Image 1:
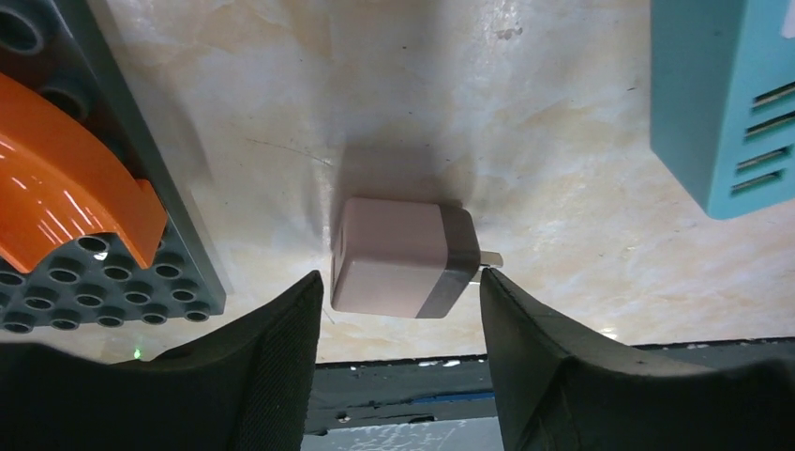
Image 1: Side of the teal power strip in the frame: right.
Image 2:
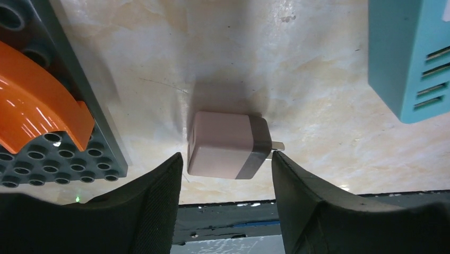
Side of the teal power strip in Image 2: right.
